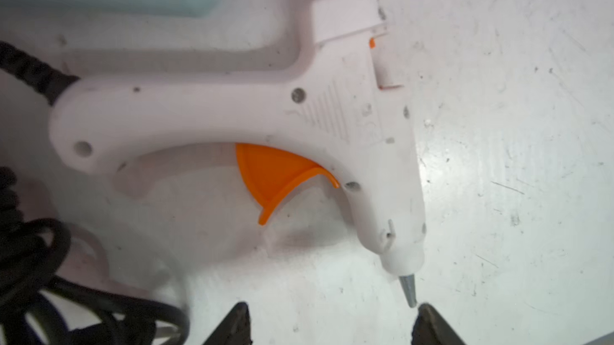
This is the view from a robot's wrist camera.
To be level with the hot melt glue gun, the gripper must still advance 2.9 centimeters.
Lining the jaws up with the hot melt glue gun requires a translation of 0.5 centimeters to the left and 5.9 centimeters up.
